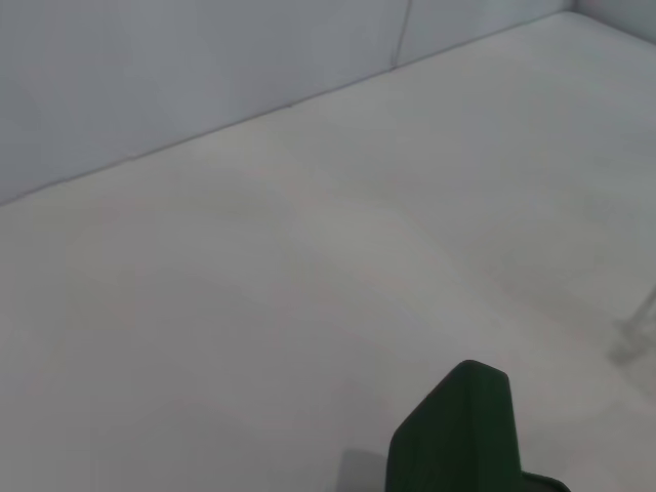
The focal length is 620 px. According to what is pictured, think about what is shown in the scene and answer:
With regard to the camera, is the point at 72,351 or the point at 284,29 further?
the point at 284,29

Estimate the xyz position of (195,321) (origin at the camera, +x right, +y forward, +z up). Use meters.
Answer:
(-0.081, 0.401, -0.047)

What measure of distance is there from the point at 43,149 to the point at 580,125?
1.578 feet

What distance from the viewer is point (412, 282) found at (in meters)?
0.437

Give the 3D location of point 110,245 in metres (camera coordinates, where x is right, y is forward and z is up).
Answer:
(-0.149, 0.442, 0.002)

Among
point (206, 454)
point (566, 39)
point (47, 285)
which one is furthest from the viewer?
point (566, 39)

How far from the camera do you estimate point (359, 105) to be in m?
0.591

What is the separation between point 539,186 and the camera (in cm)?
53.0

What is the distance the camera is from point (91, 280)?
1.372ft

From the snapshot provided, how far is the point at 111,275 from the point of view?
16.63 inches

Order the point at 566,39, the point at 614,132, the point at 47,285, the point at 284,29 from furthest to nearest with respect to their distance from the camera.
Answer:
the point at 566,39
the point at 614,132
the point at 284,29
the point at 47,285

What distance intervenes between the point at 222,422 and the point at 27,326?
139 millimetres

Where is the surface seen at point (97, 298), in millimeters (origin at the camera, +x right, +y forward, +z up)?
(-145, 407, -32)

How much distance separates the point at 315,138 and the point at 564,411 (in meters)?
0.296

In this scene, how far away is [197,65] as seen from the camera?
1.586 feet

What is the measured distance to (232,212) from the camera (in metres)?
0.473

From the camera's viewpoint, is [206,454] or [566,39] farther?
[566,39]

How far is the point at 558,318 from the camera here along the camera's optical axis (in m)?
0.426

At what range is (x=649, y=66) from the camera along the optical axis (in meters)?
0.739

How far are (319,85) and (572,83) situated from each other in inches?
11.36

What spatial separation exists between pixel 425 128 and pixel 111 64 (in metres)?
0.278

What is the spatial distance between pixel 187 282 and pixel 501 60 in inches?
18.14

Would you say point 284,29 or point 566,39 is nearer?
point 284,29
